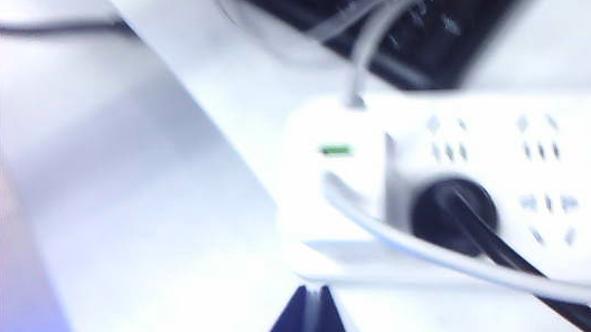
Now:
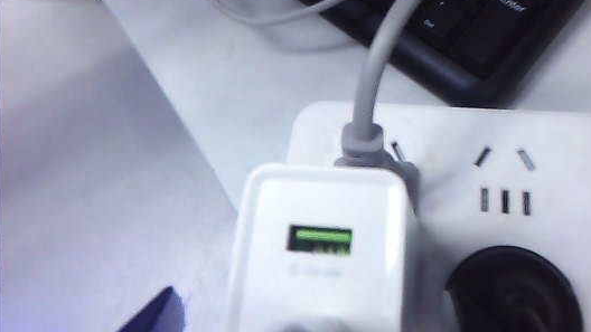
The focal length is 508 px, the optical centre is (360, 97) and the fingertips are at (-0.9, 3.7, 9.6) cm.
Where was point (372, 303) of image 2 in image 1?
[367, 175]
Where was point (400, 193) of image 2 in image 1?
[378, 126]
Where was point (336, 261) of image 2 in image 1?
[346, 159]
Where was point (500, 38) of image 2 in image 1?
[444, 50]
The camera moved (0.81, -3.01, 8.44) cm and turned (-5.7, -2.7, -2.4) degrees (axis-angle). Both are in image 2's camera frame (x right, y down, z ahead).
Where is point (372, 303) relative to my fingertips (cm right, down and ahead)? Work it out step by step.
Same point in image 1: (367, 175)
Lens distortion: small
Without the rotation = (367, 175) rotated by (5.7, 2.7, 2.4) degrees = (389, 125)
Disparity in y = 125 - 303 = -178 px
Pixels from centre = 125 - 97 = 28 px
Depth = (focal length × move down - pixels from centre × move ahead) / disparity = (508 × (-3.01) - 28 × 8.44) / (-178) = (-1529.08 - 236.32) / (-178) = -1765.4 / (-178) = 9.9 cm
Right of the camera = (x - centre x) × depth / focal length = (372 - 360) × 9.9 / 508 = 0.2 cm
Down from the camera = (y - centre y) × depth / focal length = (303 - 97) × 9.9 / 508 = 4.0 cm
From the fingertips = (right, down, depth) - fingertips = (0.2, 4.0, 9.9) - (-0.9, 3.7, 9.6) = (1.1, 0.3, 0.3) cm
Between the fingers? yes
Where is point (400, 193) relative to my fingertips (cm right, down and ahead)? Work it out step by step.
Same point in image 1: (378, 126)
Lens distortion: small
Without the rotation = (378, 126) rotated by (5.7, 2.7, 2.4) degrees = (402, 77)
Disparity in y = 77 - 193 = -116 px
Pixels from centre = 77 - 97 = -20 px
Depth = (focal length × move down - pixels from centre × move ahead) / disparity = (508 × (-3.01) - (-20) × 8.44) / (-116) = (-1529.08 - (-168.8)) / (-116) = -1360.28 / (-116) = 11.7 cm
Right of the camera = (x - centre x) × depth / focal length = (400 - 360) × 11.7 / 508 = 0.9 cm
Down from the camera = (y - centre y) × depth / focal length = (193 - 97) × 11.7 / 508 = 2.2 cm
From the fingertips = (right, down, depth) - fingertips = (0.9, 2.2, 11.7) - (-0.9, 3.7, 9.6) = (1.8, -1.5, 2.1) cm
Between the fingers? no
